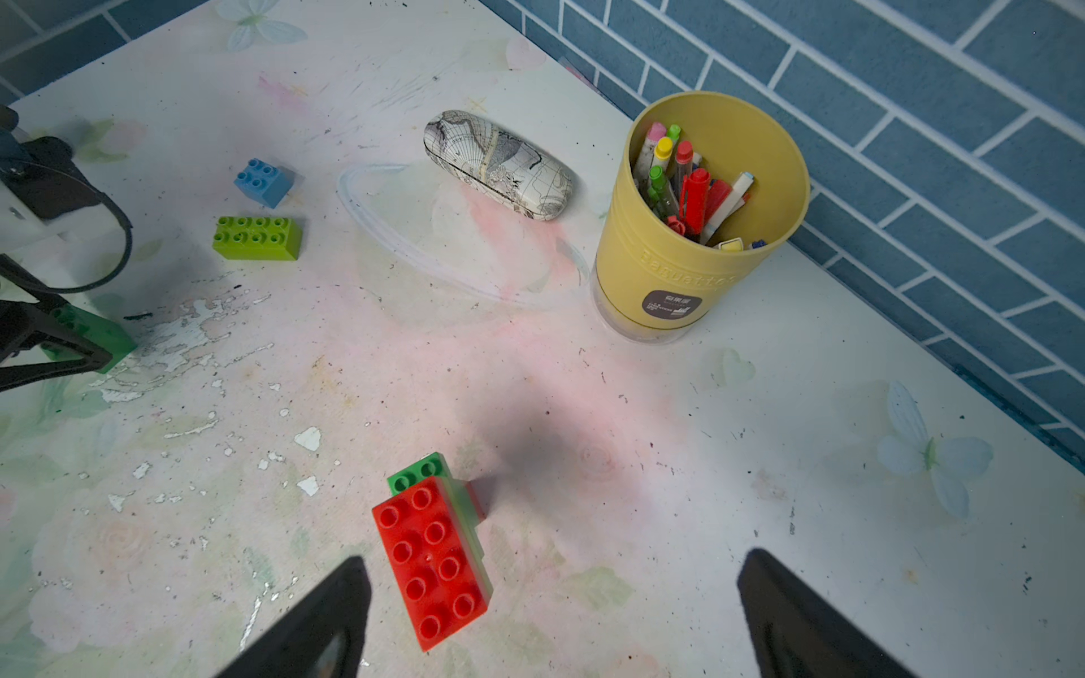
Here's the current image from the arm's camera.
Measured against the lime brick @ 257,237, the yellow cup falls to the right in the image.
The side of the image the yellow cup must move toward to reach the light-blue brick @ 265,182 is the left.
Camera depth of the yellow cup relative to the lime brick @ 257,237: closer.
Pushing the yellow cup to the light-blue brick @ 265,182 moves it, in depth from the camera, farther
